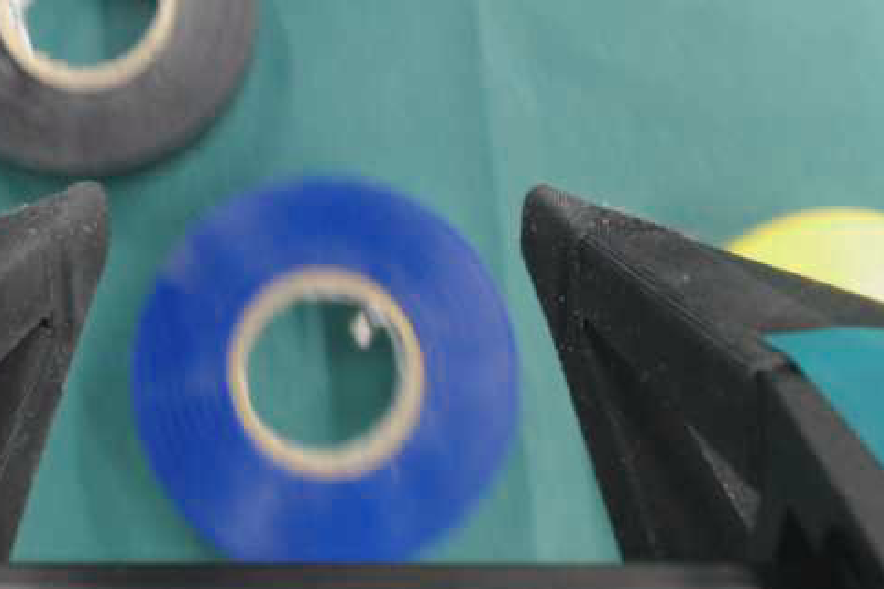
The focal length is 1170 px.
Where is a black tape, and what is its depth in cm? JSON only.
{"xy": [43, 125], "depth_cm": 23.0}
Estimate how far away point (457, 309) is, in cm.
22.5
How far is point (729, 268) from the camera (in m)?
0.120
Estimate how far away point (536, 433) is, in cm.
23.9
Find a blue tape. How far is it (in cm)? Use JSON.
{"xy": [259, 511], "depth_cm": 21.7}
